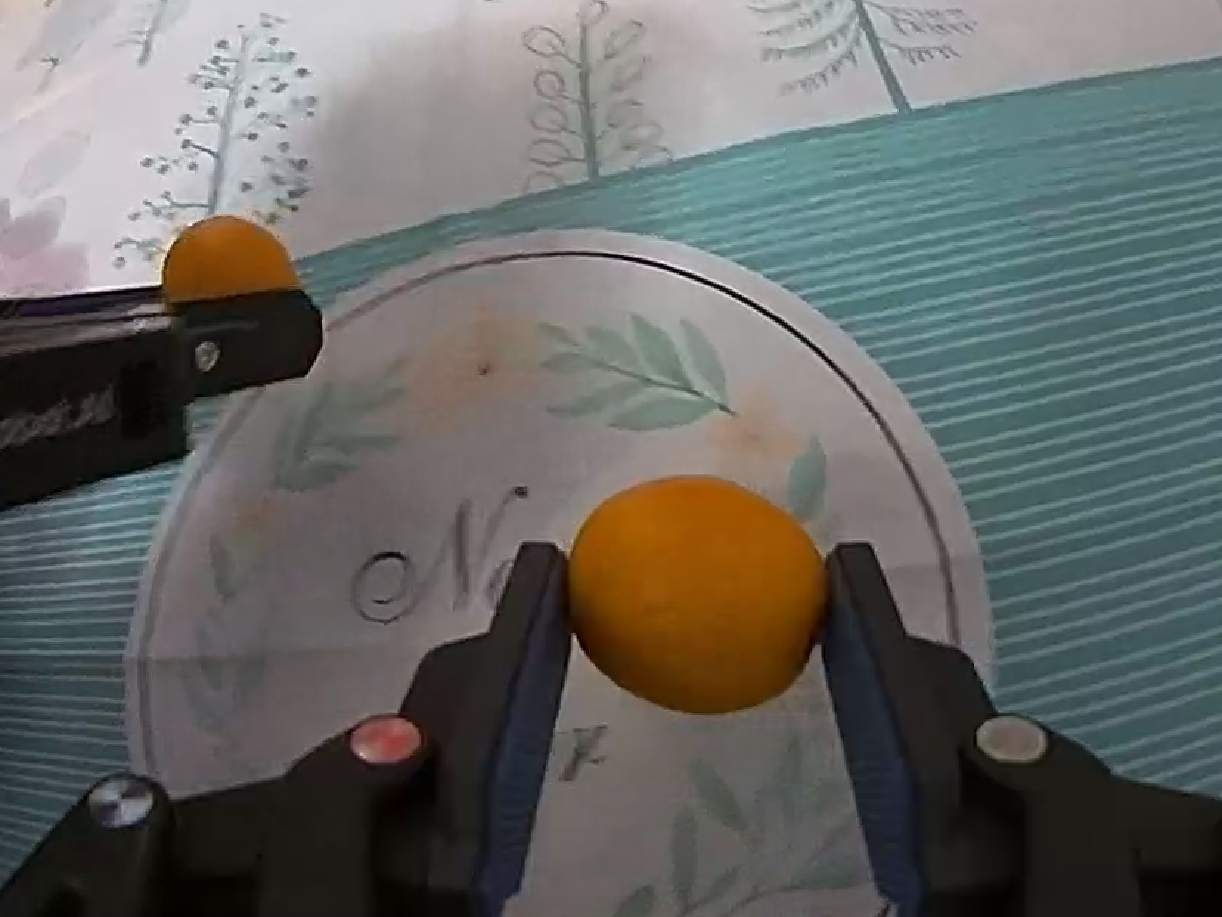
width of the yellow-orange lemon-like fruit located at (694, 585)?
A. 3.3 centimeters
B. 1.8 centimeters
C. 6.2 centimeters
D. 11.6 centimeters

A

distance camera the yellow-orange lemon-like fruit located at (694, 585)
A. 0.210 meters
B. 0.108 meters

B

